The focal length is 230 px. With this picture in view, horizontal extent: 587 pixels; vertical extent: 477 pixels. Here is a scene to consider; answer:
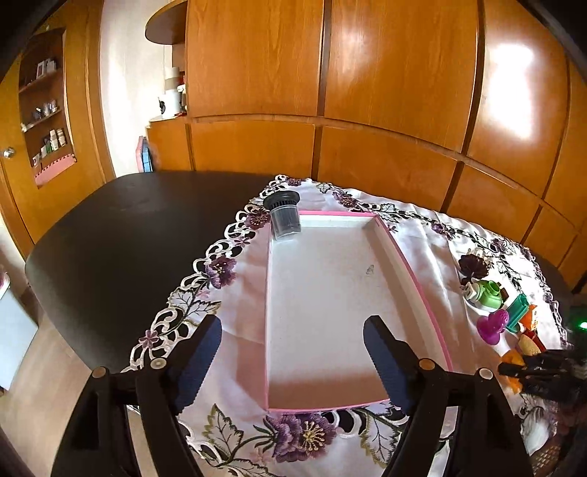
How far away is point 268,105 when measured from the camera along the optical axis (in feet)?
1.55

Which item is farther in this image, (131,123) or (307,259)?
(131,123)

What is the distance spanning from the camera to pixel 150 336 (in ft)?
0.73

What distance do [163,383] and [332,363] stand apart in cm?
18.5

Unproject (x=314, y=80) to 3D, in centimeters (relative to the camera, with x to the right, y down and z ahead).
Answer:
(5.4, -41.0, 40.8)

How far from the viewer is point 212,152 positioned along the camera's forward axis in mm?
590

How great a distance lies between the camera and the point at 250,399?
0.591 feet

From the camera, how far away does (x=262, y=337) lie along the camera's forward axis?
0.23 meters

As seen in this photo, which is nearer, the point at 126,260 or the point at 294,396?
the point at 294,396

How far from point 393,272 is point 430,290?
6.8 centimetres

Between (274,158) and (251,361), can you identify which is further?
(274,158)

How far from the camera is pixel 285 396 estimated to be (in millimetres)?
183

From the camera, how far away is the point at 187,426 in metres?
0.15

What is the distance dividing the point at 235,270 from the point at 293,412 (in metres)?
0.20

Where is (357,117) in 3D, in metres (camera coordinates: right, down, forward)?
(0.156, -0.329, 0.445)

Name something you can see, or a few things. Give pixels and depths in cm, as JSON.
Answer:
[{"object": "pink-rimmed white tray", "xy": [342, 299], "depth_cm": 27.3}, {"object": "dark grey cylinder", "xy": [284, 214], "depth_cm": 32.9}]

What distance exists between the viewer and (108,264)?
31.0 centimetres

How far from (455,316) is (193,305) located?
362 millimetres
